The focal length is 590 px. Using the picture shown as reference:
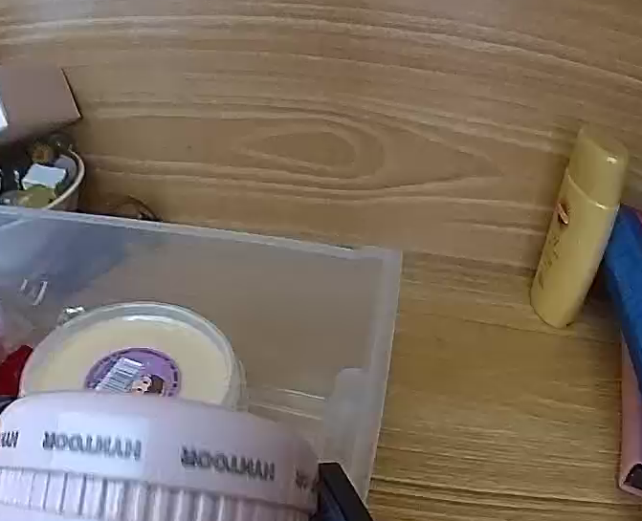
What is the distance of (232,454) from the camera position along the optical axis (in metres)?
0.084

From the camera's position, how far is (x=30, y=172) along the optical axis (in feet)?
0.920

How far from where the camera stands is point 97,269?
23.4 cm

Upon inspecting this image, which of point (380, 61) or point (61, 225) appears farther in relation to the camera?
point (380, 61)

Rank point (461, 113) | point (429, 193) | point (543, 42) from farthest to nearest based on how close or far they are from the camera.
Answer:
point (429, 193) → point (461, 113) → point (543, 42)

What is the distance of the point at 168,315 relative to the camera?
0.185 meters

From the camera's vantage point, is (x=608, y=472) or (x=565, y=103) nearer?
(x=608, y=472)

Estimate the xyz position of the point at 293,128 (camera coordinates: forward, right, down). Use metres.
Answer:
(0.317, -0.013, -0.071)

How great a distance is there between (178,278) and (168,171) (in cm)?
12.6

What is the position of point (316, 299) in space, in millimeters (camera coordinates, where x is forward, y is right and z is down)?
(222, -2, 15)

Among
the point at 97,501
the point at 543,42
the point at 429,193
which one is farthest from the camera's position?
the point at 429,193

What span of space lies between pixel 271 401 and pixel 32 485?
0.580 ft

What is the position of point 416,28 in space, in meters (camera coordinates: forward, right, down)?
(0.281, 0.054, -0.116)

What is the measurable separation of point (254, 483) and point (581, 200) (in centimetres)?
24.2

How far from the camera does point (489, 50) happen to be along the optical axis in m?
0.283

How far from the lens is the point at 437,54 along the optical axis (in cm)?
28.8

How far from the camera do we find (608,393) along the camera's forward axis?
0.274 meters

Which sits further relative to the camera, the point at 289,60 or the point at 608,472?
the point at 289,60

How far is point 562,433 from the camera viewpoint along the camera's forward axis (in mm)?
251

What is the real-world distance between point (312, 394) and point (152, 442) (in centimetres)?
17.4

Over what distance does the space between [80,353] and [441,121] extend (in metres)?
0.221

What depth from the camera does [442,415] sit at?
254 mm

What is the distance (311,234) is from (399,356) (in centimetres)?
10.0
